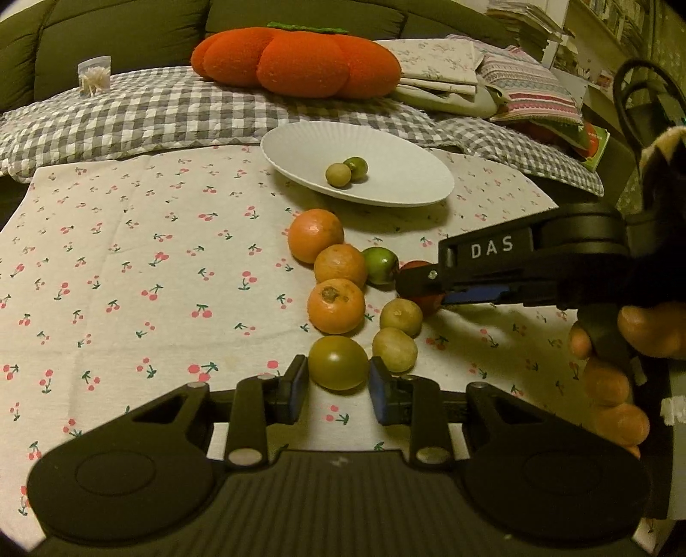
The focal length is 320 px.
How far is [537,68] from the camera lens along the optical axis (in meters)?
0.583

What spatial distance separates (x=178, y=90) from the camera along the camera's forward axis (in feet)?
1.158

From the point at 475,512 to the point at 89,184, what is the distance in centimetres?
42.9

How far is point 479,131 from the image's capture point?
0.534 meters

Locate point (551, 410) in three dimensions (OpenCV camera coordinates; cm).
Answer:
(14.7, 8.4, 17.2)

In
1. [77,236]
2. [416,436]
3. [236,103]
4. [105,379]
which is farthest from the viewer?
[236,103]

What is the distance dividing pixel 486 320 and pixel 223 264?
0.663ft

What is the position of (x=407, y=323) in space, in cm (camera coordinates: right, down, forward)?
(4.2, 2.2, 19.1)

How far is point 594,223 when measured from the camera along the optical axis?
7.8cm

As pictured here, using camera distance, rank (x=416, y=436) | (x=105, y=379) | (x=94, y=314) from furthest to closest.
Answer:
(x=94, y=314), (x=105, y=379), (x=416, y=436)

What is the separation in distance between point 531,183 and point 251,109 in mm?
463

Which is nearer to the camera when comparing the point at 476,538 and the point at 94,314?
the point at 476,538

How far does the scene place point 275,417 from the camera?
10.1cm

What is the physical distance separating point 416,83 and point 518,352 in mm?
603

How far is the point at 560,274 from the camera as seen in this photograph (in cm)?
10.5

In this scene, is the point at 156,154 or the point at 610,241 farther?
the point at 156,154

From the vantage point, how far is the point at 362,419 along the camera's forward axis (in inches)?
6.21

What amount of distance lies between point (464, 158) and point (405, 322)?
1.249ft

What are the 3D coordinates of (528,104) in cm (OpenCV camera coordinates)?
(44.0, -42.5, 55.2)

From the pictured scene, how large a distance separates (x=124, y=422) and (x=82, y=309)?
6.47 inches

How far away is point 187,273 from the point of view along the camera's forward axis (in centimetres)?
21.3

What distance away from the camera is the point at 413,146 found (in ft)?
1.226

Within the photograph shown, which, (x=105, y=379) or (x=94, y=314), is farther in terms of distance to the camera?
(x=94, y=314)
